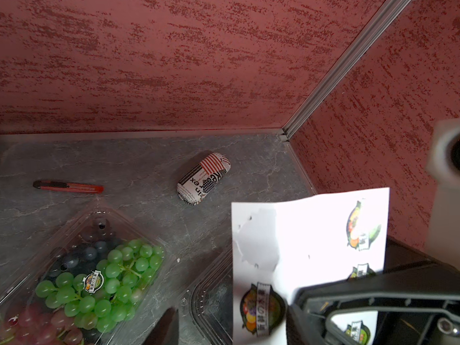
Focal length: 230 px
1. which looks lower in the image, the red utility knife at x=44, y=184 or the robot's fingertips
The robot's fingertips.
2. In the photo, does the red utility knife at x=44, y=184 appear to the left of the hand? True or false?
True.
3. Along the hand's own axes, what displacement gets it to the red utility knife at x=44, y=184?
31.9 centimeters left, 7.8 centimeters down, 28.2 centimeters forward.
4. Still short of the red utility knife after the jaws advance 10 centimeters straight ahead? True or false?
True.
